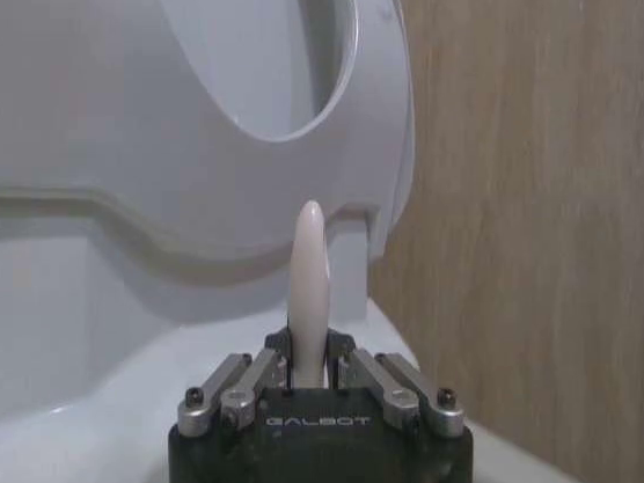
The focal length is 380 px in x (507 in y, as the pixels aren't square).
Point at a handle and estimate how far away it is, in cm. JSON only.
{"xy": [308, 275], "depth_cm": 19.2}
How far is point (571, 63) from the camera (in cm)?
53.5
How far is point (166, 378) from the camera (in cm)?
23.9
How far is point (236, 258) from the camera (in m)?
0.29
